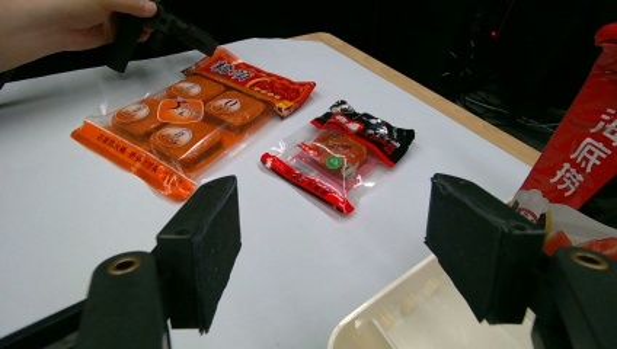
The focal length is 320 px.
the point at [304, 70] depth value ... 20.3 inches
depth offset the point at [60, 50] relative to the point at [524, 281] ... 12.9 inches
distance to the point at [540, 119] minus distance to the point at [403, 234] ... 54.5 inches
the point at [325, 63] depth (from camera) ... 21.3 inches
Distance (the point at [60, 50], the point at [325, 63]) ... 14.7 inches
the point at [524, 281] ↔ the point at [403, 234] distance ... 9.0 inches
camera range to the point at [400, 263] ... 10.6 inches
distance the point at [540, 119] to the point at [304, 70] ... 67.2 inches
